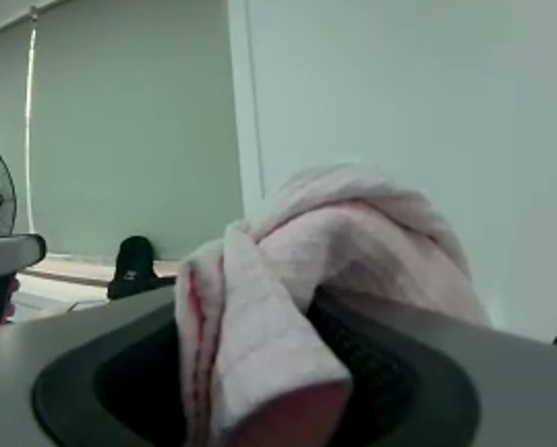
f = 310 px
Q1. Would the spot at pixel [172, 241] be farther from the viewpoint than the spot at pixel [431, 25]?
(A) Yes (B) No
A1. (A) Yes

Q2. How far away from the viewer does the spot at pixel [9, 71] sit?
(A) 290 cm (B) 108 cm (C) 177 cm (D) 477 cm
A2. (C) 177 cm

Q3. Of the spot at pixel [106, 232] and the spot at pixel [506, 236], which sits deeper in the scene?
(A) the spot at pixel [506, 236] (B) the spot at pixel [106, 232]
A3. (B) the spot at pixel [106, 232]

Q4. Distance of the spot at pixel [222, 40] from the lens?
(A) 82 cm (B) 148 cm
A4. (B) 148 cm

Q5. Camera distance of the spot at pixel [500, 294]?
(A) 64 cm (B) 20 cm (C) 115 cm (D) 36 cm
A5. (C) 115 cm

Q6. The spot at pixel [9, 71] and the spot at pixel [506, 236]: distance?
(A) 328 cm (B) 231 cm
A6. (A) 328 cm

